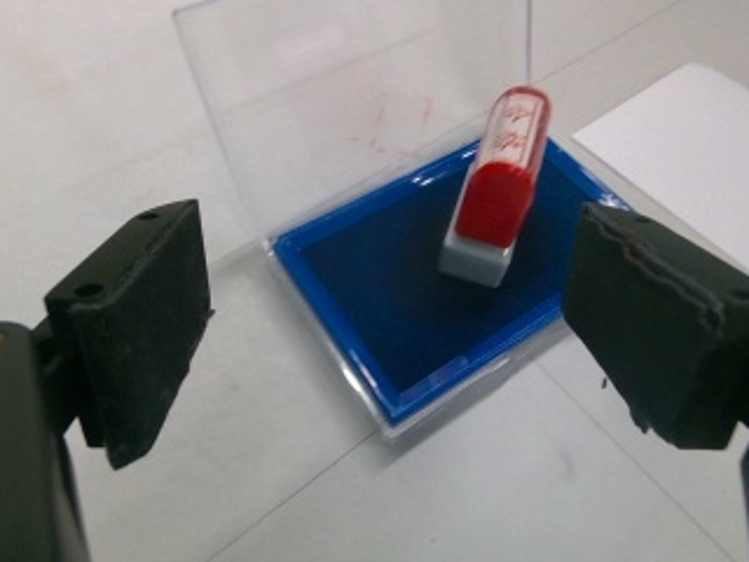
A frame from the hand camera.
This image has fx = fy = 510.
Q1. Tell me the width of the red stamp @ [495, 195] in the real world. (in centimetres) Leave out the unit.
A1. 2.0

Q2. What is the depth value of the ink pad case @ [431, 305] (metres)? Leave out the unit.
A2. 0.183

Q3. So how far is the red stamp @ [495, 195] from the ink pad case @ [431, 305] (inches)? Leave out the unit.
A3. 1.9

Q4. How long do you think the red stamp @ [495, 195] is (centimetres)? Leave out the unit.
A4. 6.7

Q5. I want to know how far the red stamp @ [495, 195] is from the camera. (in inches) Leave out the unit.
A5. 6.0

